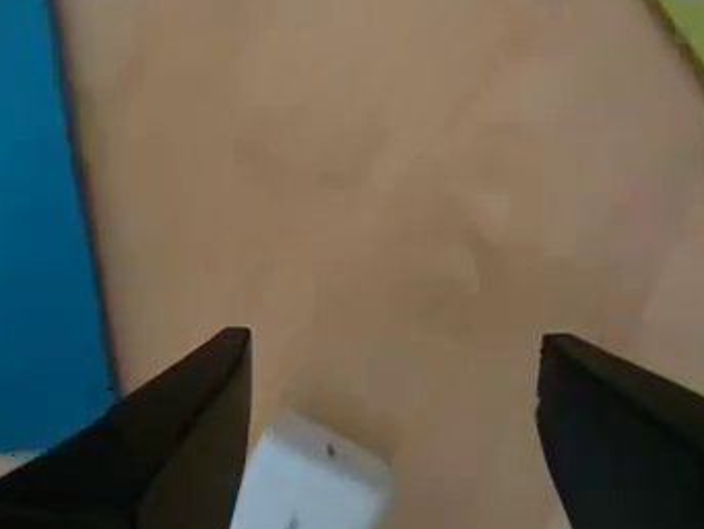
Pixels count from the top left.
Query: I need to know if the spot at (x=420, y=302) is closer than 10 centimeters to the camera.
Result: No
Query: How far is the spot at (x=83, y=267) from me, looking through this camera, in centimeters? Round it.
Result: 20 centimeters from the camera.
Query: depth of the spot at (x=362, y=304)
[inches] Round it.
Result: Around 8 inches.
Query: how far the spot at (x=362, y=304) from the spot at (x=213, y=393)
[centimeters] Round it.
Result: Approximately 12 centimeters.
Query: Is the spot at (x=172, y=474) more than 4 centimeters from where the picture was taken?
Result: Yes
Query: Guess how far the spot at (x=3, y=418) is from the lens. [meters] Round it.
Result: 0.21 meters, roughly.
